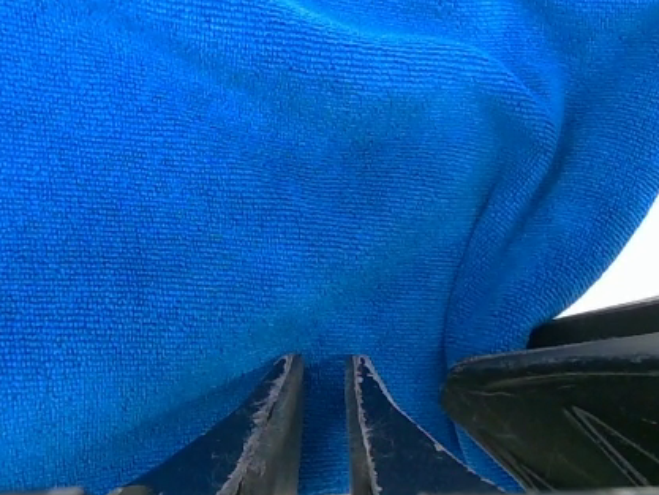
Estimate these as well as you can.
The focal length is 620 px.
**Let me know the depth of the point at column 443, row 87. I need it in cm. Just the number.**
15.0

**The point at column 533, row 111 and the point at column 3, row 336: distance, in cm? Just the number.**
13.2

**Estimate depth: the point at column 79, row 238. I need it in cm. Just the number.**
12.5

